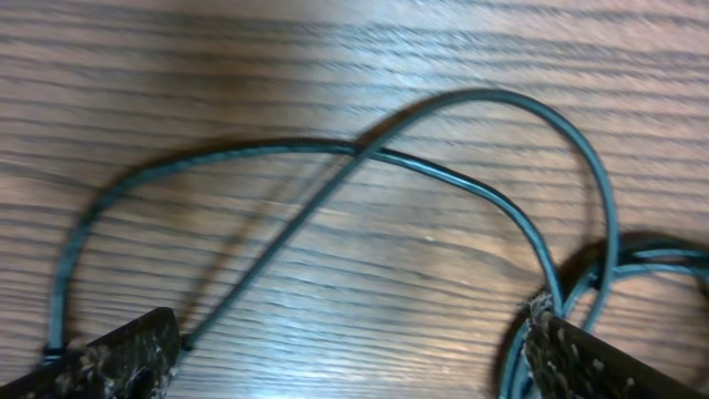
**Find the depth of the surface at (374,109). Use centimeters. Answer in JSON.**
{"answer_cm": 11.5}

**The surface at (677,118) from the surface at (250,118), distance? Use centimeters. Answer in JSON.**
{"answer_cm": 15.5}

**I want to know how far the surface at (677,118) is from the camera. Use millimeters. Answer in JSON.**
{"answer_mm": 134}

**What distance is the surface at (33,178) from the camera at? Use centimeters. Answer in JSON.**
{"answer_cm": 10.5}

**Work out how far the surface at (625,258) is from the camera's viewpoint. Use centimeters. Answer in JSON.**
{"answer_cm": 14.7}

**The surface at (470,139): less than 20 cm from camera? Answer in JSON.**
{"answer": true}

